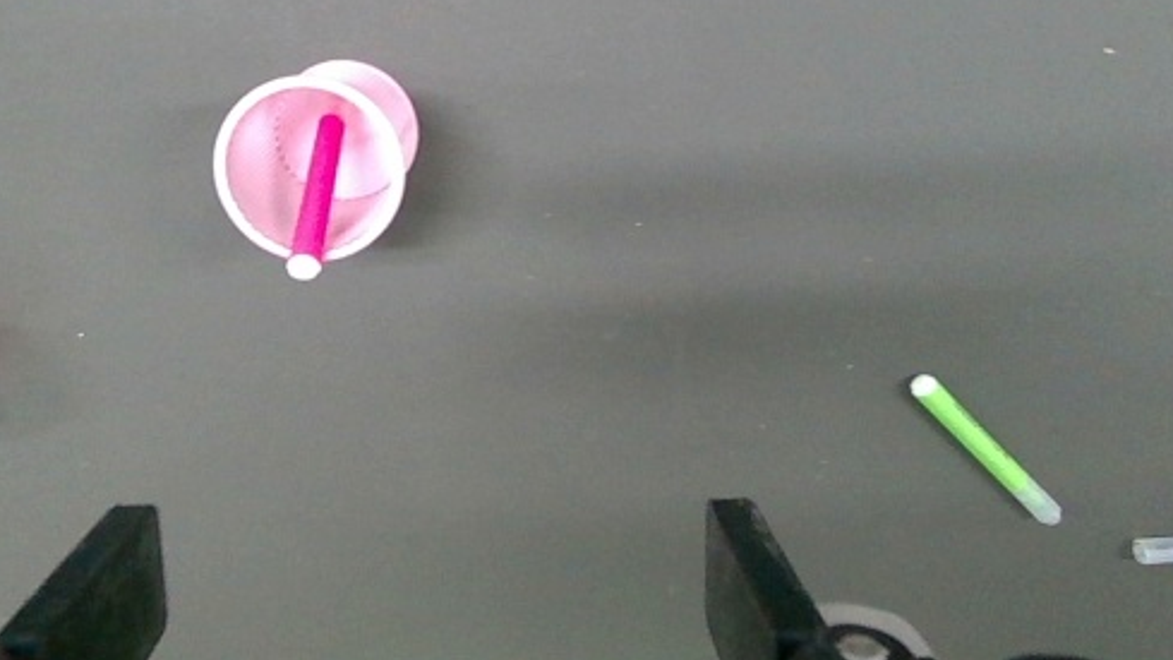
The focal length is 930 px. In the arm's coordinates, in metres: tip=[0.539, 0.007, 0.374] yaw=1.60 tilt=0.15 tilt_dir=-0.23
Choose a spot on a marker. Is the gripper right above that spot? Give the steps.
Marker: at (315, 190)
Spot straight below the gripper: (504, 164)
Error right in the picture ≈ -0.089 m
Error up in the picture ≈ 0.005 m, ignoring height (the point only appears below the landing spot because of the viewpoint)
Picture right, in the arm's axes = (cos(yaw), sin(yaw)) = (cos(1.60), sin(1.60)) = (-0.029, 1.000)
Picture up, in the arm's axes = (-sin(yaw), cos(yaw)) = (-1.000, -0.029)
Move = error right * picture right + error up * picture up = -0.089 * (-0.029, 1.000) + 0.005 * (-1.000, -0.029) = (-0.002, -0.089) m
Target = tip + move = (0.539, 0.007) + (-0.002, -0.089) = (0.537, -0.082) m
Distance to move = sqrt((-0.002)^2 + (-0.089)^2) = 0.089 m
Lined up (within 0.02 m)? 0.089 >= 0.02, so no
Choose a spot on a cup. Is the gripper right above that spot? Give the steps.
Cup: at (253, 166)
Spot straight below the gripper: (504, 164)
Error right in the picture ≈ -0.127 m
Error up in the picture ≈ 0.012 m
Picture right, in the arm's axes = (cos(yaw), sin(yaw)) = (cos(1.60), sin(1.60)) = (-0.029, 1.000)
Picture up, in the arm's axes = (-sin(yaw), cos(yaw)) = (-1.000, -0.029)
Move = error right * picture right + error up * picture up = -0.127 * (-0.029, 1.000) + 0.012 * (-1.000, -0.029) = (-0.008, -0.127) m
Target = tip + move = (0.539, 0.007) + (-0.008, -0.127) = (0.531, -0.120) m
Distance to move = sqrt((-0.008)^2 + (-0.127)^2) = 0.127 m
Lined up (within 0.02 m)? 0.127 >= 0.02, so no
